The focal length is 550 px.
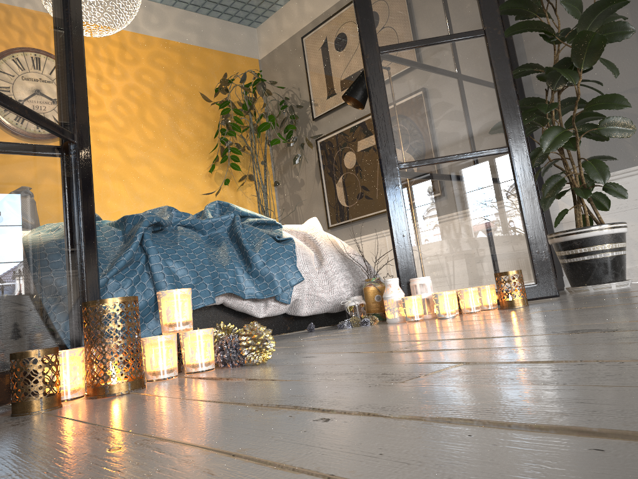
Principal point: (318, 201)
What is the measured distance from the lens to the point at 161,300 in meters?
1.27

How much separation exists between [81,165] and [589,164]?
2.14 metres

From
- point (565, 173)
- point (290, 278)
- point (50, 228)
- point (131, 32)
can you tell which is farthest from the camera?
point (131, 32)

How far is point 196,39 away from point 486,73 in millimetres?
3466

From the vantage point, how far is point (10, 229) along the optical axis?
1.19 m

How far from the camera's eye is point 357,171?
4.51m

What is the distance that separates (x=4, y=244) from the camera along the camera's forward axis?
1.16 metres

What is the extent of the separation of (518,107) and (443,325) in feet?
3.79

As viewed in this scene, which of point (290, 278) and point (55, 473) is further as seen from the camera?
point (290, 278)

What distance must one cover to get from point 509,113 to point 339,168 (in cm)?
236

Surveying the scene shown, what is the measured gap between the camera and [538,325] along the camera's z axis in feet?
4.23

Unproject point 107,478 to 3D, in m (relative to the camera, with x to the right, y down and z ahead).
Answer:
(-0.18, 0.24, 0.47)

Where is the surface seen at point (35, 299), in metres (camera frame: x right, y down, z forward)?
(-0.64, 0.22, 1.24)

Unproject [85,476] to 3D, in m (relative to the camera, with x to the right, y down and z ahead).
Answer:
(-0.21, 0.24, 0.49)

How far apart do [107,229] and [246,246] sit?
57 centimetres

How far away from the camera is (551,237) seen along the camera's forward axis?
267cm

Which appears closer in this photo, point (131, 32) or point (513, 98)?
point (513, 98)

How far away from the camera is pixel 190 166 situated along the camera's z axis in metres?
4.85

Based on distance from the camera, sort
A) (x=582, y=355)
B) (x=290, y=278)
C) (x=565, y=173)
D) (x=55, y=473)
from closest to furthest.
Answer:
(x=55, y=473)
(x=582, y=355)
(x=290, y=278)
(x=565, y=173)

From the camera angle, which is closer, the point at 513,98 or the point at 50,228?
the point at 50,228

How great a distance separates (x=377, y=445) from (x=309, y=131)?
464 centimetres

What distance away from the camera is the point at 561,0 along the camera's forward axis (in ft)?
7.84

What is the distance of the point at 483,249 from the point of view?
2341mm
